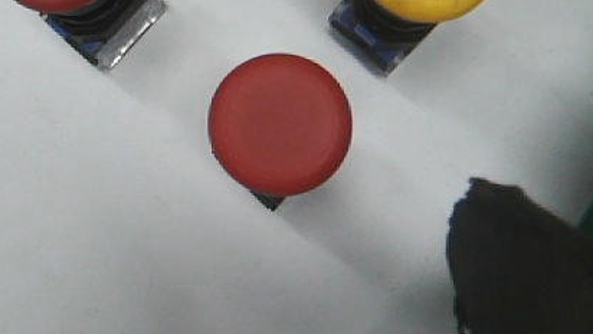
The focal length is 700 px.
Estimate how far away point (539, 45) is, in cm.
26.0
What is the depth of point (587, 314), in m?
0.077
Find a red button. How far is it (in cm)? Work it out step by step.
Pixel: (281, 123)
Edge pixels: (229, 74), (330, 174)
Size in the image = √((330 − 229)² + (174 − 74)²) = 142 px
True size ≈ 3.8 cm
Distance = focal length × true size ÷ size in the image = 700 × 3.8 ÷ 142 = 18.7 cm
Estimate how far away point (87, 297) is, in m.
0.252
